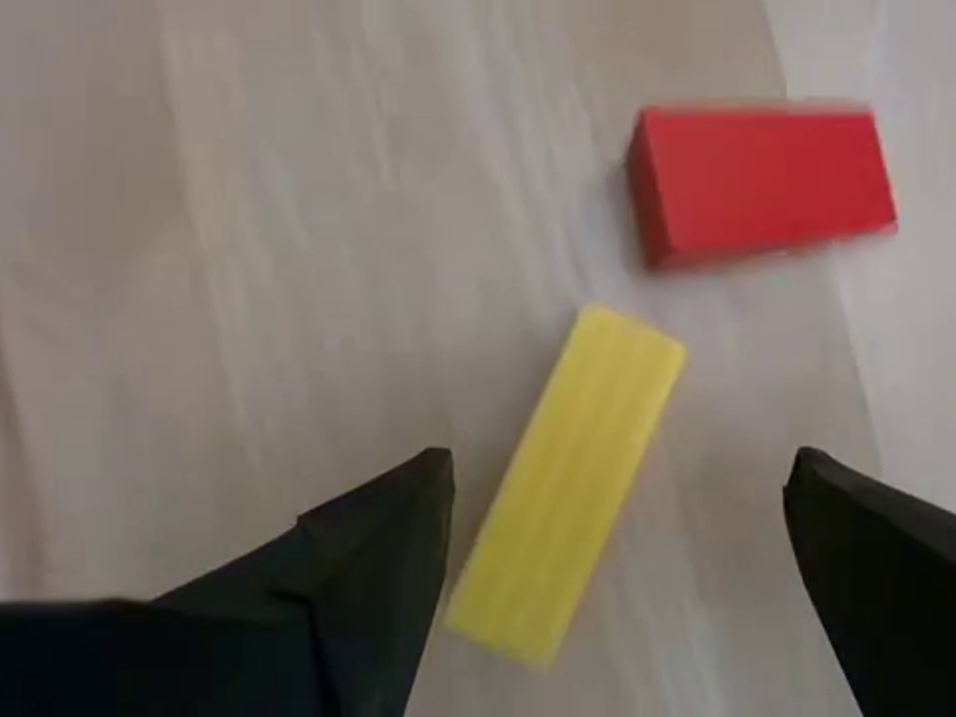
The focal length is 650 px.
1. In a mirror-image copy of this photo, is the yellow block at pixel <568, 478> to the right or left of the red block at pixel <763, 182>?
right
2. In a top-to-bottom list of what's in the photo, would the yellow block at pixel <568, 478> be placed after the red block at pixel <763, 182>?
yes
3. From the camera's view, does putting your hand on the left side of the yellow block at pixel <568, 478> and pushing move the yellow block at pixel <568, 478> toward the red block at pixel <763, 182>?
yes
